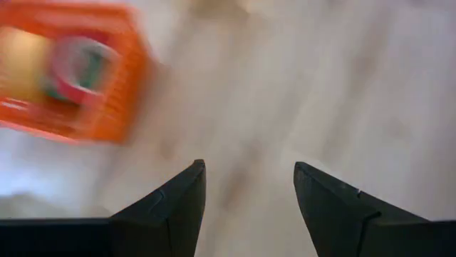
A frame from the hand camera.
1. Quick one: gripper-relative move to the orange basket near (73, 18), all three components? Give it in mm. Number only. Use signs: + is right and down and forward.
[-149, -79, 127]
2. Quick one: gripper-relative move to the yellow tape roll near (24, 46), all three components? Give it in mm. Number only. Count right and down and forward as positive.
[-187, -56, 112]
